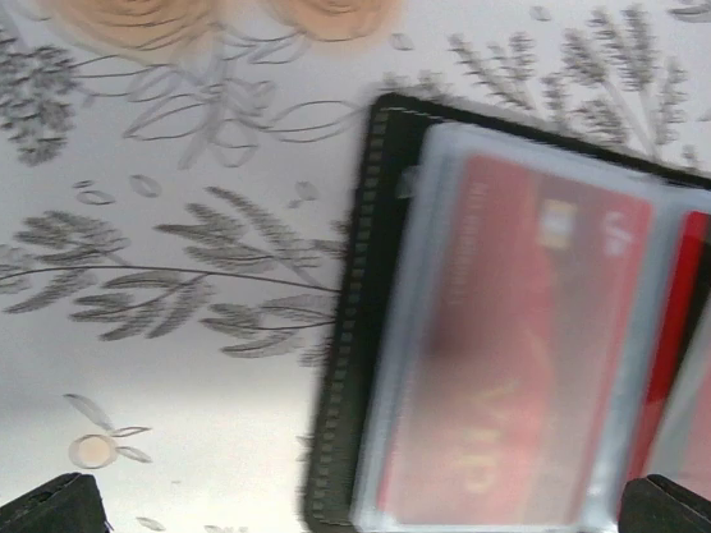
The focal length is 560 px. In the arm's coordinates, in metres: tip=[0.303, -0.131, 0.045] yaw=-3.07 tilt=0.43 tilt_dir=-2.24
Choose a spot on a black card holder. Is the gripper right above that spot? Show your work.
Black card holder: pixel (404, 115)
Spot straight below the gripper: (316, 431)
Error right in the image ≈ 0.021 m
Error up in the image ≈ 0.073 m
Image right, in the arm's axes = (cos(yaw), sin(yaw)) = (cos(-3.07), sin(-3.07)) = (-0.997, -0.072)
Image up, in the arm's axes = (-sin(yaw), cos(yaw)) = (0.072, -0.997)
Move = error right × image right + error up × image up = 0.021 × (-0.997, -0.072) + 0.073 × (0.072, -0.997) = (-0.016, -0.074) m
Goal = tip + move = (0.303, -0.131) + (-0.016, -0.074) = (0.287, -0.205) m
Distance to move = √((-0.016)² + (-0.074)²) = 0.076 m
Lined up (within 0.02 m)? 0.076 ≥ 0.02, so no
